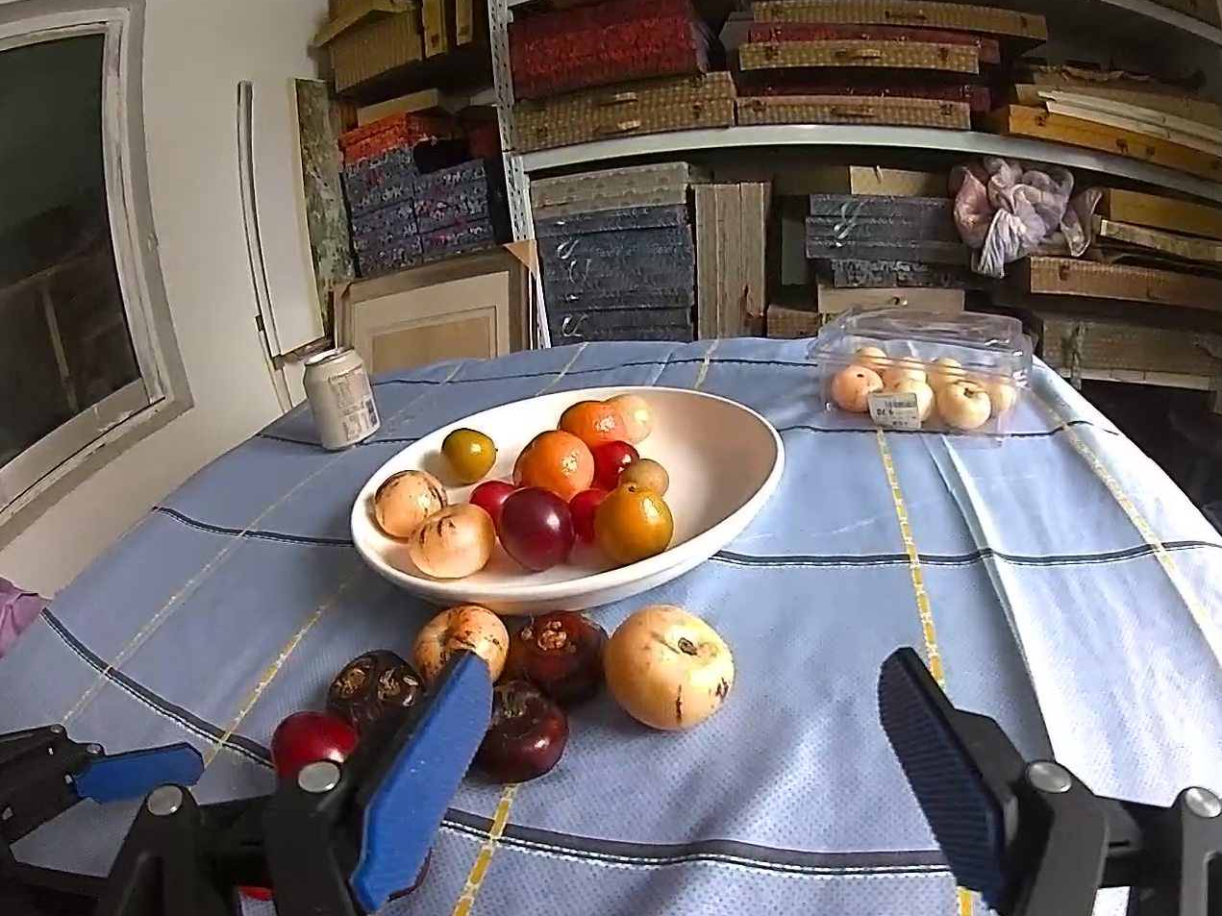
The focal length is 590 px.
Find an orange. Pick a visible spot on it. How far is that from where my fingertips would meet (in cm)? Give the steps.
Where the fingertips would meet: at (688, 666), depth ≈ 12.9 cm
Orange: at (556, 463), depth ≈ 32.4 cm
Ahead = object depth - fingertip depth = 32.4 - 12.9 = 19.5 cm
Right of the fingertips ≈ -7.2 cm
Down from the fingertips ≈ -5.9 cm
Total distance = √(ahead² + right² + down²) = √(19.5² + (-7.2)² + (-5.9)²) = 21.6 cm
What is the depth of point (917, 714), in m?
0.092
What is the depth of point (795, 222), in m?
1.320
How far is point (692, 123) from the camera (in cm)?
112.0
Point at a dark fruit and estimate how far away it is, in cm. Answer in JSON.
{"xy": [529, 728], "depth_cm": 19.1}
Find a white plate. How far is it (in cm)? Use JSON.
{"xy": [721, 455], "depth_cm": 37.8}
